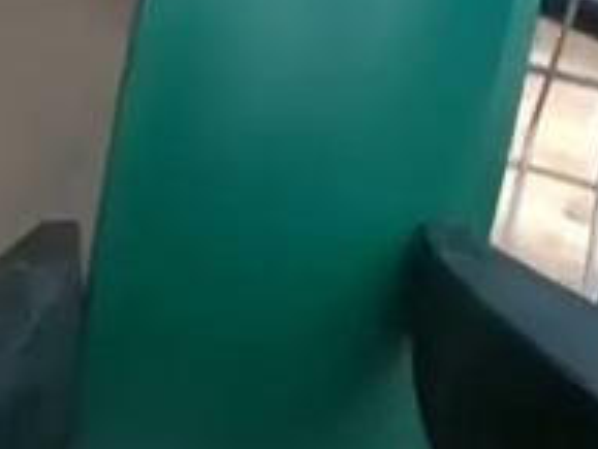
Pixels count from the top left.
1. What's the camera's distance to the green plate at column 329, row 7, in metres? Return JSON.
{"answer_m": 0.088}
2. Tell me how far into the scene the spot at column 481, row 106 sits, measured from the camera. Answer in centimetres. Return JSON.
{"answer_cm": 10.4}
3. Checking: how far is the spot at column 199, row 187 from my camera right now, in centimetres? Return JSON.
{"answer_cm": 9.0}
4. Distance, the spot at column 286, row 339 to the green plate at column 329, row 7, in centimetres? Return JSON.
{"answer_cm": 3.1}
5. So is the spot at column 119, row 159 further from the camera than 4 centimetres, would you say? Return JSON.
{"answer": true}
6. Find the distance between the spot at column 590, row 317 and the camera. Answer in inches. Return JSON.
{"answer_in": 3.4}
